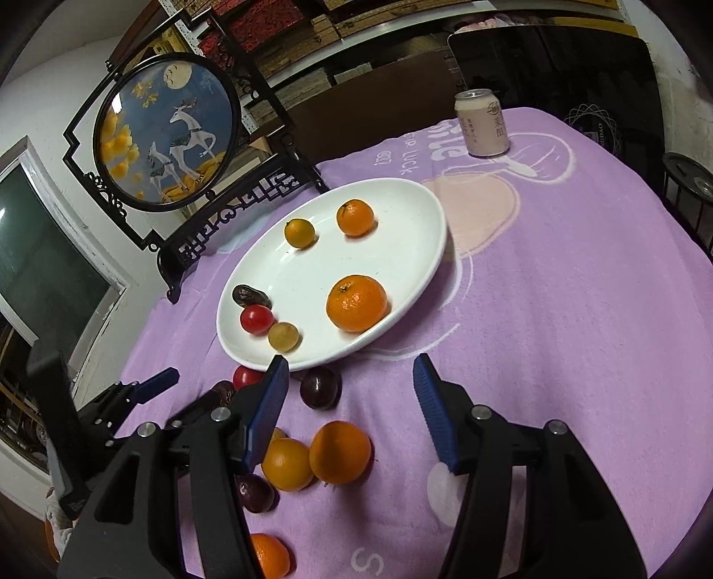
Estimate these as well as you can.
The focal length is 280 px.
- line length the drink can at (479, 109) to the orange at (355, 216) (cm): 21.5
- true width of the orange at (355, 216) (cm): 3.9
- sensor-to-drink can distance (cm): 26.0
